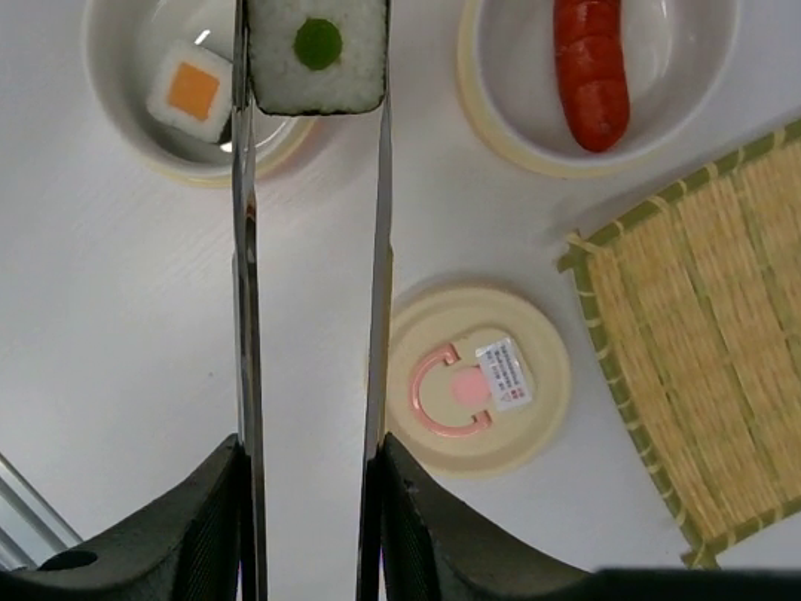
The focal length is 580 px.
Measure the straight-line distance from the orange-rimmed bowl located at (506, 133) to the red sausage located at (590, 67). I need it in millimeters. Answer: 46mm
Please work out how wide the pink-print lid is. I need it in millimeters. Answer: 102mm
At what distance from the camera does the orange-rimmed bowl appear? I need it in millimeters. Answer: 256mm
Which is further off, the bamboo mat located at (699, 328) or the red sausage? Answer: The bamboo mat
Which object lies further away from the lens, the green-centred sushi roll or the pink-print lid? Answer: The pink-print lid
